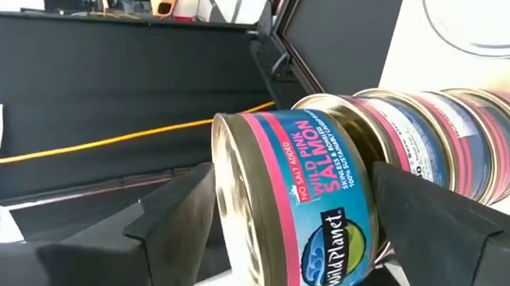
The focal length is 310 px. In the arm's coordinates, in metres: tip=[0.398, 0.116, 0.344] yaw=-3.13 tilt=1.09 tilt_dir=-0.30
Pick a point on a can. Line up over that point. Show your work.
Can: at (504, 124)
Going straight down, the gripper lands at: (296, 179)
Gap right in the picture: about 0.003 m
Gap up in the picture: about 0.015 m
Picture right, in the arm's axes = (cos(yaw), sin(yaw)) = (cos(-3.13), sin(-3.13)) = (-1.000, -0.012)
Picture up, in the arm's axes = (-sin(yaw), cos(yaw)) = (0.012, -1.000)
Move = gap right * picture right + gap up * picture up = 0.003 * (-1.000, -0.012) + 0.015 * (0.012, -1.000) = (-0.003, -0.015) m
Target = tip + move = (0.398, 0.116) + (-0.003, -0.015) = (0.395, 0.101) m
Distance to move = sqrt((-0.003)^2 + (-0.015)^2) = 0.015 m
Lined up to begin with (within 0.02 m)? 0.015 < 0.02, so yes
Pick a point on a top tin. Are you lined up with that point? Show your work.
Top tin: at (496, 10)
Going straight down, the gripper lands at: (296, 179)
Gap right in the picture: about 0.011 m
Gap up in the picture: about 0.072 m
Picture right, in the arm's axes = (cos(yaw), sin(yaw)) = (cos(-3.13), sin(-3.13)) = (-1.000, -0.012)
Picture up, in the arm's axes = (-sin(yaw), cos(yaw)) = (0.012, -1.000)
Move = gap right * picture right + gap up * picture up = 0.011 * (-1.000, -0.012) + 0.072 * (0.012, -1.000) = (-0.010, -0.072) m
Target = tip + move = (0.398, 0.116) + (-0.010, -0.072) = (0.388, 0.044) m
Distance to move = sqrt((-0.010)^2 + (-0.072)^2) = 0.073 m
Lined up (within 0.02 m)? 0.073 >= 0.02, so no
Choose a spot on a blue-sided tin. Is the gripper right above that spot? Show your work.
Blue-sided tin: at (472, 157)
Going straight down, the gripper lands at: (296, 179)
Gap right in the picture: about 0.011 m
Gap up in the picture: about 0.001 m
Picture right, in the arm's axes = (cos(yaw), sin(yaw)) = (cos(-3.13), sin(-3.13)) = (-1.000, -0.012)
Picture up, in the arm's axes = (-sin(yaw), cos(yaw)) = (0.012, -1.000)
Move = gap right * picture right + gap up * picture up = 0.011 * (-1.000, -0.012) + 0.001 * (0.012, -1.000) = (-0.011, -0.001) m
Target = tip + move = (0.398, 0.116) + (-0.011, -0.001) = (0.387, 0.115) m
Distance to move = sqrt((-0.011)^2 + (-0.001)^2) = 0.011 m
Lined up (within 0.02 m)? 0.011 < 0.02, so yes
